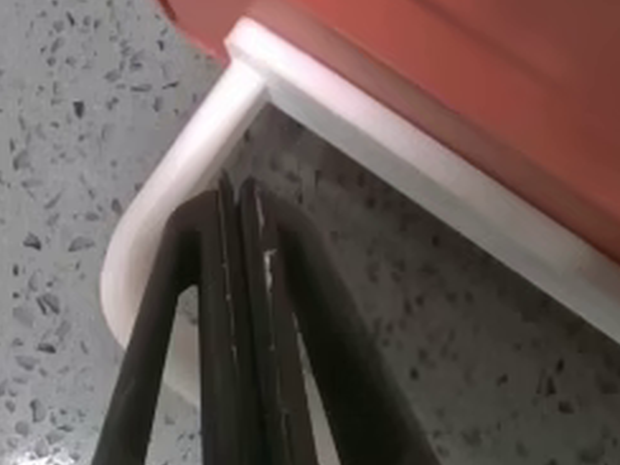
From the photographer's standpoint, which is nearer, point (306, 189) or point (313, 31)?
point (313, 31)

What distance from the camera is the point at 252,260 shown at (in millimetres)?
135

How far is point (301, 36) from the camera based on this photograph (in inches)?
4.41

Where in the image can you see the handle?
(146, 229)

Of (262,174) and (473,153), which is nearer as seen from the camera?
(473,153)

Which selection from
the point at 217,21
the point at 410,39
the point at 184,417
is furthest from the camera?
the point at 184,417

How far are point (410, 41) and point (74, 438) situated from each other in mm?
119

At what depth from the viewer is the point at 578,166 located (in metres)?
0.097

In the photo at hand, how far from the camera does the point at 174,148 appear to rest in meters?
0.175

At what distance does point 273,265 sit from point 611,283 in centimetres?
5.4

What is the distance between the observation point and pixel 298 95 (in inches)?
4.94

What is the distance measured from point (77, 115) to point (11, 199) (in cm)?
2.4

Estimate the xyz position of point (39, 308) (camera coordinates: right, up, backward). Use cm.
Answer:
(-6.0, -1.7, -17.5)

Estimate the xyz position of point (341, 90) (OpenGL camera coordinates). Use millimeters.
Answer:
(4, 20, -122)

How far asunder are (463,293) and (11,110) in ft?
0.345

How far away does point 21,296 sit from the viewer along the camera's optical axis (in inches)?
6.91

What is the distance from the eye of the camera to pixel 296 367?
0.383ft

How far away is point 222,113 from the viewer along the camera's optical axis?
16.0 centimetres

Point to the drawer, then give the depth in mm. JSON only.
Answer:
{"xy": [583, 13], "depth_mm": 103}
